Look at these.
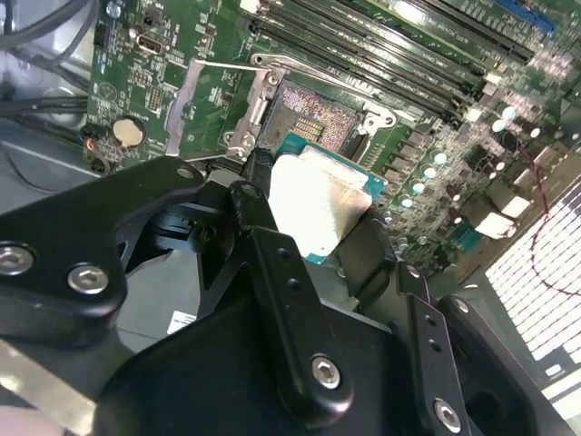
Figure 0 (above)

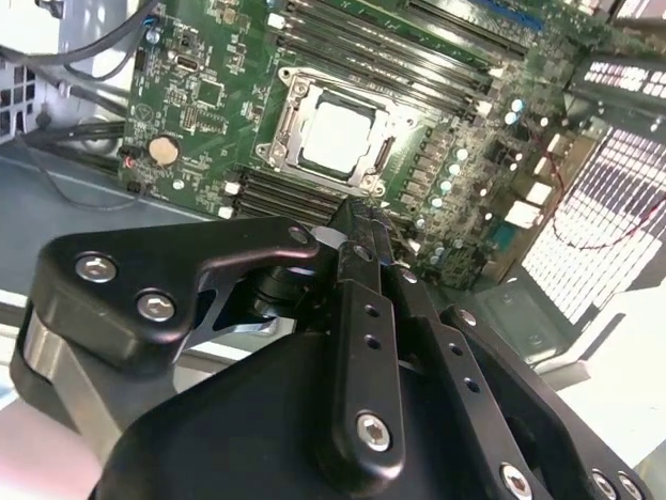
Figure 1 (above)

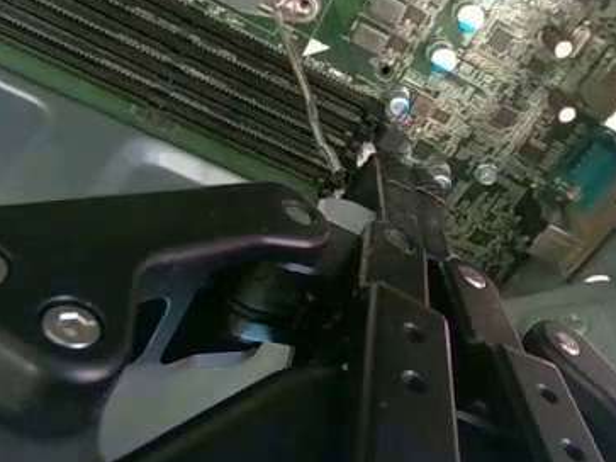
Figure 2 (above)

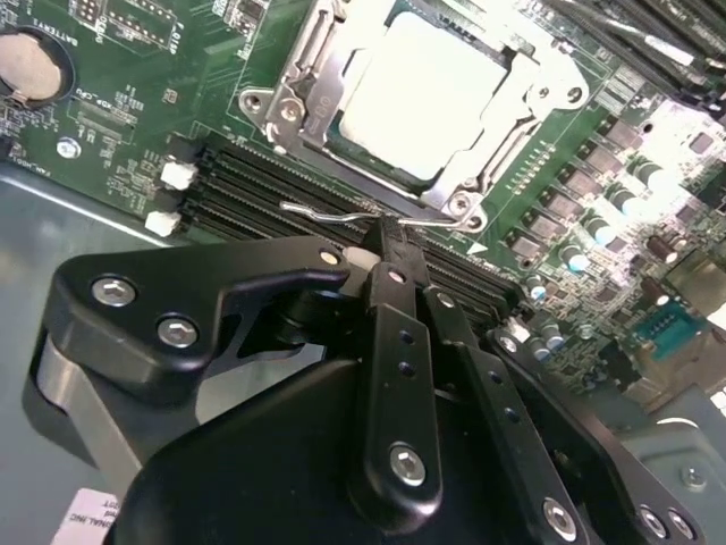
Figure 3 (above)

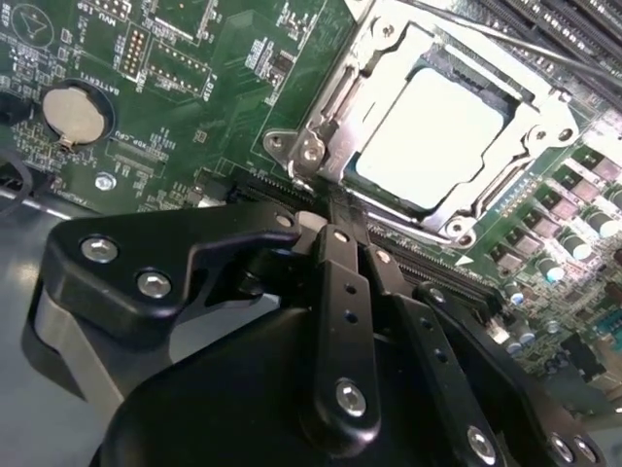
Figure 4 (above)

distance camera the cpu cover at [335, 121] It's about 13.4 centimetres away.
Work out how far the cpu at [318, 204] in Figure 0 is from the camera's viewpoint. The depth is 14.4 centimetres.
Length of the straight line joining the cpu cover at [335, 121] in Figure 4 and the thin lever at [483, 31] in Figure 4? I'd say 5.4 centimetres.
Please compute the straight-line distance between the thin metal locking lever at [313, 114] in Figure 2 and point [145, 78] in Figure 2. Close to 5.5 centimetres.
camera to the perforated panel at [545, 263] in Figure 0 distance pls Roughly 22.6 centimetres.
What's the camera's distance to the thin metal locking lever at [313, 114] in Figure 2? Maybe 21.8 centimetres.
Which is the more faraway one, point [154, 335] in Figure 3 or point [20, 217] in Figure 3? Point [20, 217] in Figure 3, it's more distant.
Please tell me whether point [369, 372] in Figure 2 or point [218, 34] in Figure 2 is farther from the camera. Point [218, 34] in Figure 2 is deeper.
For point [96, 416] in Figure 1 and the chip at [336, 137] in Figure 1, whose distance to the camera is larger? The chip at [336, 137] in Figure 1 is more distant.
